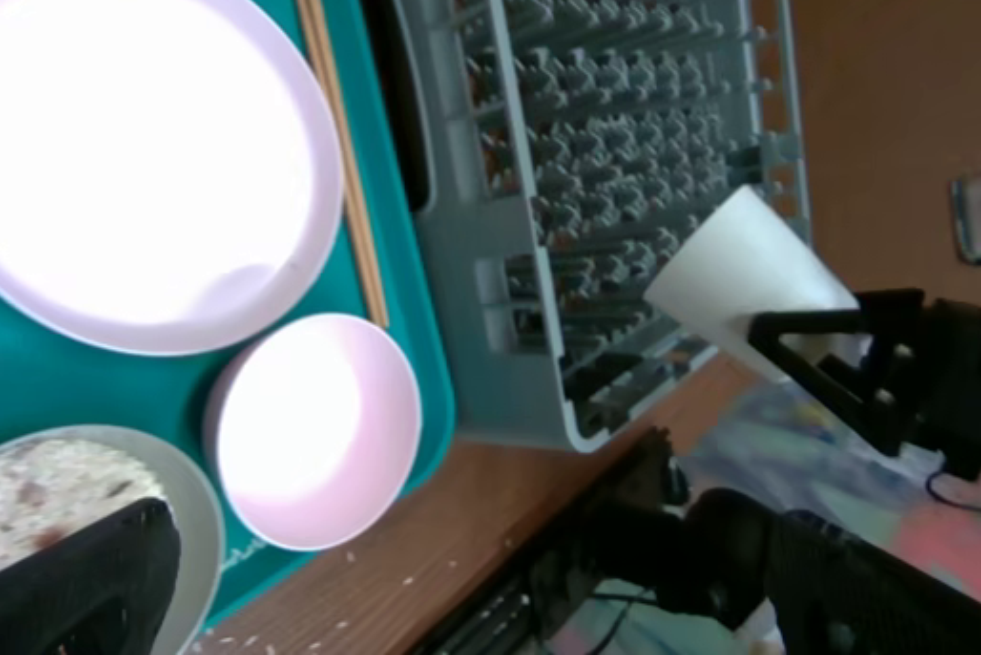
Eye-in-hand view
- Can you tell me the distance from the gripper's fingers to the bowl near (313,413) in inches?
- 10.8 in.
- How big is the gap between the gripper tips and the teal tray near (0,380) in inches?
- 9.9 in.
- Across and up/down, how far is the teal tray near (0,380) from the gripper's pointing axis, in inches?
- Left 7.7 in; down 2.5 in.
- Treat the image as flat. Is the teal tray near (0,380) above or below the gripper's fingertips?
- Above.
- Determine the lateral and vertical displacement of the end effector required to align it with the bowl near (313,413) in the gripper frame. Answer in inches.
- Left 3.6 in; down 5.3 in.
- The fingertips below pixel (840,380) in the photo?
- Yes.
